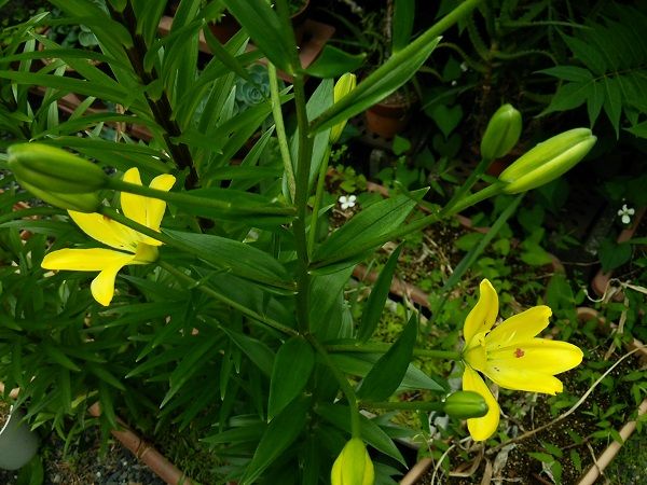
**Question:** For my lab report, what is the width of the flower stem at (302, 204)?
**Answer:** 0.7 cm.

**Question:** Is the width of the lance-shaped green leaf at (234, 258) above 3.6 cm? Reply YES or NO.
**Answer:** NO.

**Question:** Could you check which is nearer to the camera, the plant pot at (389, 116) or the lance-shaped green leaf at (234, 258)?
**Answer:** The lance-shaped green leaf.

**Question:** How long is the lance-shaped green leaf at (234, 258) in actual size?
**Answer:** 10.6 cm.

